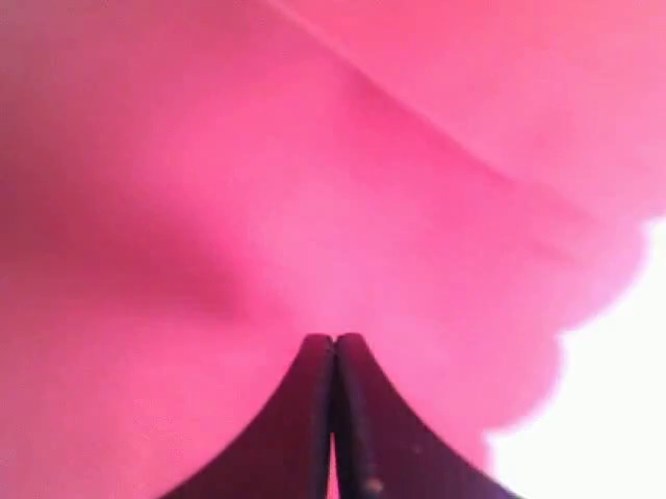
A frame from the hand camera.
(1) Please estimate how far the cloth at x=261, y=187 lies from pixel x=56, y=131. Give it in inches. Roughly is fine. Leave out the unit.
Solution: 2
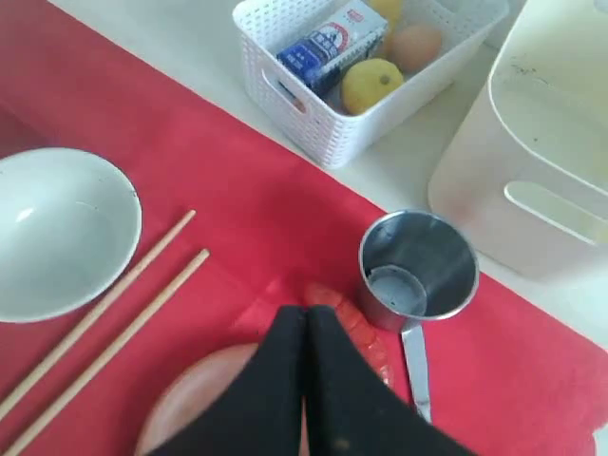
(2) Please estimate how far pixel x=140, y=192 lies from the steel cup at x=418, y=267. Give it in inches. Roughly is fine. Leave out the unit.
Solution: 9
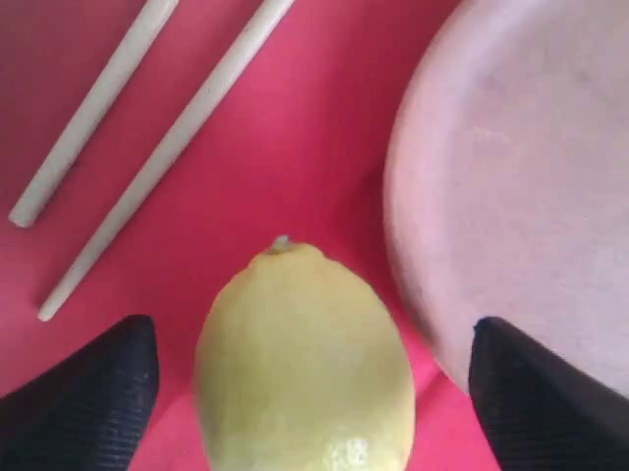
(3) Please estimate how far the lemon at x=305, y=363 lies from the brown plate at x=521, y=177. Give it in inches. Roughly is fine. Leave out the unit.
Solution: 3
